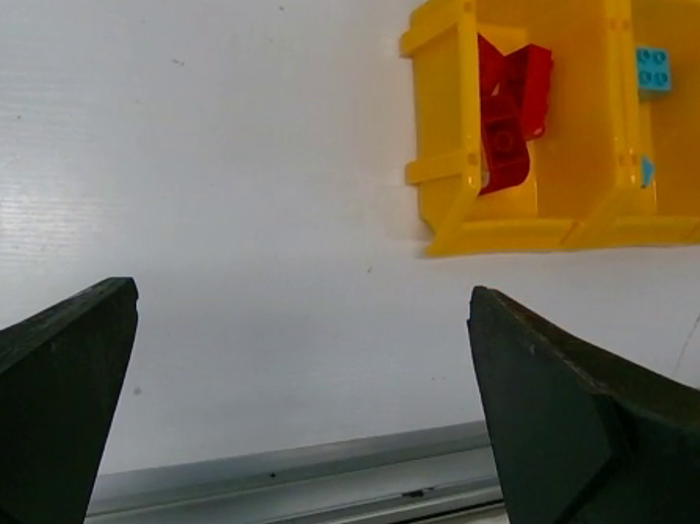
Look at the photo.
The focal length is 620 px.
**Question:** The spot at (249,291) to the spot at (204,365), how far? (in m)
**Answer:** Close to 0.051 m.

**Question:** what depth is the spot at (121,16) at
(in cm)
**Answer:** Its depth is about 34.6 cm.

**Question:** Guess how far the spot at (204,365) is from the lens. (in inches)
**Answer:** The spot at (204,365) sits about 14.5 in away.

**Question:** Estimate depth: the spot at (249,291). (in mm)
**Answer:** About 377 mm from the camera.

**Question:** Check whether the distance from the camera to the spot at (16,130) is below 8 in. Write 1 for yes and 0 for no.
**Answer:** 0

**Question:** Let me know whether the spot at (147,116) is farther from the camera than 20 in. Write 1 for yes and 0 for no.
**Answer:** 0

